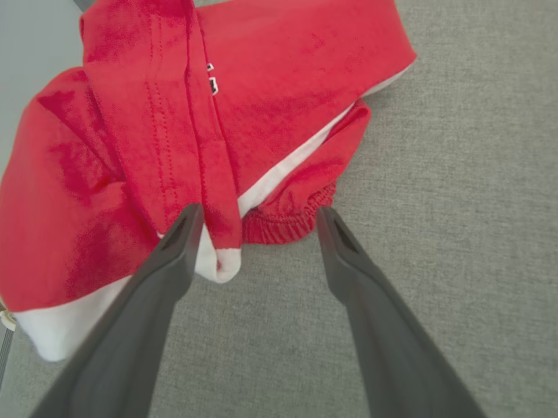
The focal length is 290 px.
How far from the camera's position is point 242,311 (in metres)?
0.140

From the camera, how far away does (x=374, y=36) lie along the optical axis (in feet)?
0.404

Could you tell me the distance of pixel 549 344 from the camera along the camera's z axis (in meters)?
0.123

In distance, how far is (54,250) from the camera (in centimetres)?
9.8

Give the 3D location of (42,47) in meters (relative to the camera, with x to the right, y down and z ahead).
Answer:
(-0.430, -0.296, 0.456)

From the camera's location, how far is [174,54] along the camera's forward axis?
0.417 feet

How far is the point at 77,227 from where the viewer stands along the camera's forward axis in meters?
0.101

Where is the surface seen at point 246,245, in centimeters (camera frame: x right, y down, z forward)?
(-1.7, 1.9, 14.7)

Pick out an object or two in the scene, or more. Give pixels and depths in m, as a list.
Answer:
- garment [140, 144]: 0.120 m

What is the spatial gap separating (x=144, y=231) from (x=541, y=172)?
0.186 metres

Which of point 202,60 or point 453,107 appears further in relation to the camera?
point 453,107

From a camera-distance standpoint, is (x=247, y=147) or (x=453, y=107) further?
(x=453, y=107)

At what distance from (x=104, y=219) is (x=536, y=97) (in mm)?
217

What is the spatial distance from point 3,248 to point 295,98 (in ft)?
0.445

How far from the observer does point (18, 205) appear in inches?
4.14

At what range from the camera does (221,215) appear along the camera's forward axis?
119 millimetres

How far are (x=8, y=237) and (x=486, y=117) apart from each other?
0.752 feet

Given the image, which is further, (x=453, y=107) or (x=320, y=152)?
(x=453, y=107)
